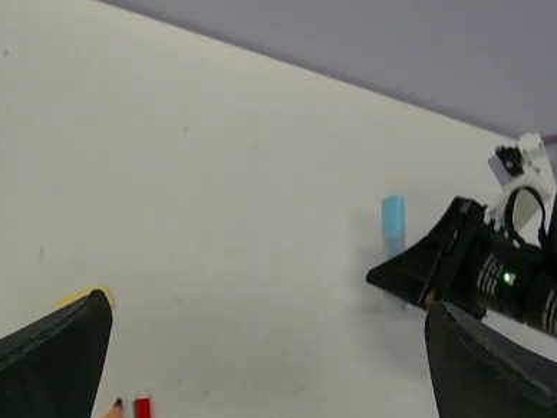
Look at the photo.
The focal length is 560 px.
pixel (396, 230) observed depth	52.7 centimetres
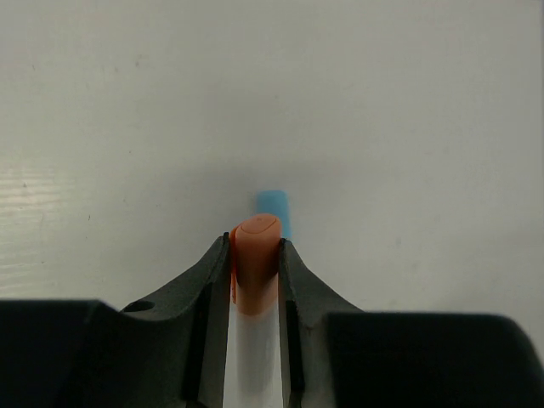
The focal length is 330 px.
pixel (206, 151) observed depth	24.0 centimetres
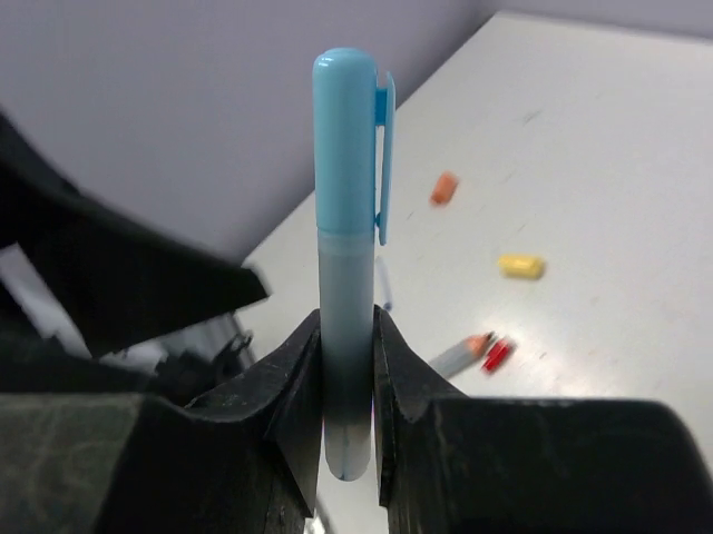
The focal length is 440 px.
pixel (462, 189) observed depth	60.3 centimetres
